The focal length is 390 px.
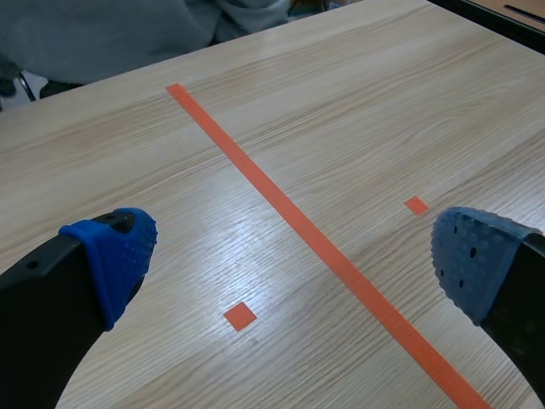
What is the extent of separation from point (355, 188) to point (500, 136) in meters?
0.22

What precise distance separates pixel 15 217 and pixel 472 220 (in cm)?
40.8

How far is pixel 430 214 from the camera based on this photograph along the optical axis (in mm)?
400

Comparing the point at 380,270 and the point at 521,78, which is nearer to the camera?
the point at 380,270

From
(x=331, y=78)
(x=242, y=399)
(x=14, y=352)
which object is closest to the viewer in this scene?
(x=14, y=352)

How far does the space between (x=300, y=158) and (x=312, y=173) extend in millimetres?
26

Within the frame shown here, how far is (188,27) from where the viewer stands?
64.6 centimetres

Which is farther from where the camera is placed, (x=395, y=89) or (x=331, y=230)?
(x=395, y=89)

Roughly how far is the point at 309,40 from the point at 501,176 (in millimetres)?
357

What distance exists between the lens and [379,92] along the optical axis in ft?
1.77

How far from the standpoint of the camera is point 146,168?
1.393 ft

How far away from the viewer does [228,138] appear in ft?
1.52

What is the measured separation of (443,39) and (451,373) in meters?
0.56

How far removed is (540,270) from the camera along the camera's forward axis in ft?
0.27

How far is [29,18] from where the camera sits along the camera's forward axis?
51.3cm

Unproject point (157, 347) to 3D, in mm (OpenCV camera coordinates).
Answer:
(-89, 111, 298)

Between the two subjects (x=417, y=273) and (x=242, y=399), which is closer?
(x=242, y=399)

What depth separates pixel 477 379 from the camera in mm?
295

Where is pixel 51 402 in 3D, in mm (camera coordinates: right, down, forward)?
(-45, 41, 77)

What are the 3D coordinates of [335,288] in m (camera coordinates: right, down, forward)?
(0.054, 0.073, 0.339)

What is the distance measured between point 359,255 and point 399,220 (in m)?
0.06

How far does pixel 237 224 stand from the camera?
0.38 meters

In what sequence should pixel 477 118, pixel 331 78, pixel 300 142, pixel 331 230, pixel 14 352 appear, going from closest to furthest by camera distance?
1. pixel 14 352
2. pixel 331 230
3. pixel 300 142
4. pixel 477 118
5. pixel 331 78
